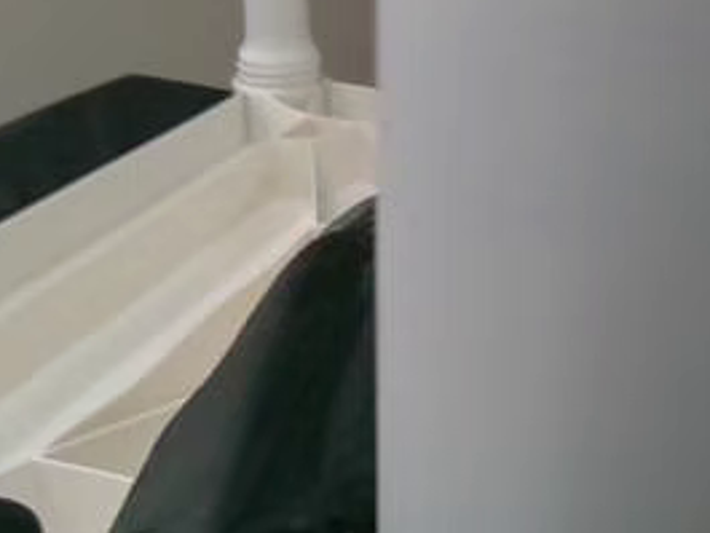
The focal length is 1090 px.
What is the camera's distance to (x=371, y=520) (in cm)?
6.4

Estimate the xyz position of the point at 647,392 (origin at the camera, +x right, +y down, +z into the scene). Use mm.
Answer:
(15, 6, 55)

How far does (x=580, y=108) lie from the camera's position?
0.050 meters

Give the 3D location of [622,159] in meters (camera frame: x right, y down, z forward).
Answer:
(0.013, -0.005, 0.050)

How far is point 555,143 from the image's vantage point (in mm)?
51

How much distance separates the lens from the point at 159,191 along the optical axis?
555mm

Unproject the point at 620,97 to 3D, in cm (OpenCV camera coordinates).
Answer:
(1.2, -0.8, 4.9)

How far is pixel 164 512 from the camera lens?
7.0cm

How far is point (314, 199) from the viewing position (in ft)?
1.877

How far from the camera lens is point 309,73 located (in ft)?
1.984

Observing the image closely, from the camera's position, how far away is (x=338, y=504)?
65mm

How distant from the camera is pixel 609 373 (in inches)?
2.16
